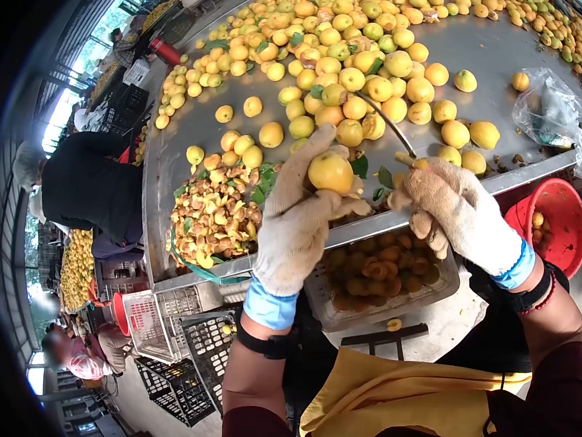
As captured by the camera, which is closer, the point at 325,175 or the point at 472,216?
the point at 472,216

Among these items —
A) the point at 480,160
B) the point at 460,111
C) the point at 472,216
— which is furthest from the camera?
the point at 460,111

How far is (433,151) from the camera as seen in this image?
33.7 centimetres

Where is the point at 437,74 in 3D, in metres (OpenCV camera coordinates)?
(0.264, -0.287, 0.296)

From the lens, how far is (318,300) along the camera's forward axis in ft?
1.758

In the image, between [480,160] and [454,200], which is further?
[480,160]

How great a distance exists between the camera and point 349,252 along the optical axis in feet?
2.016

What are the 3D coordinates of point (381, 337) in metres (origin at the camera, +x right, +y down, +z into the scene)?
(0.301, 0.421, 0.656)

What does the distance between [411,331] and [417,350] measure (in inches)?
3.86

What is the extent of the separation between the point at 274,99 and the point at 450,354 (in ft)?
2.413

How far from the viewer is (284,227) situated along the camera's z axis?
206 millimetres

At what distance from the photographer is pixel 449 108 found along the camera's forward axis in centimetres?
28.0

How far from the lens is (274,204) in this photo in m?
0.226

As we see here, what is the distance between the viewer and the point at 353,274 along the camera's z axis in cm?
56.6

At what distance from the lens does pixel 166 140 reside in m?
0.688

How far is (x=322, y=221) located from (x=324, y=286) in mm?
445

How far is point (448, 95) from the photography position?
322 mm

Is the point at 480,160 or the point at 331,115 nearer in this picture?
the point at 480,160

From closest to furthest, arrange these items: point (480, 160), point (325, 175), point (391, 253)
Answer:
1. point (325, 175)
2. point (480, 160)
3. point (391, 253)

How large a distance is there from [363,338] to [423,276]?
0.353 meters

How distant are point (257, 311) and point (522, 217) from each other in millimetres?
677

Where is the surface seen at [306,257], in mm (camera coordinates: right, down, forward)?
(14, 37, 213)

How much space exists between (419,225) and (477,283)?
12.3 cm
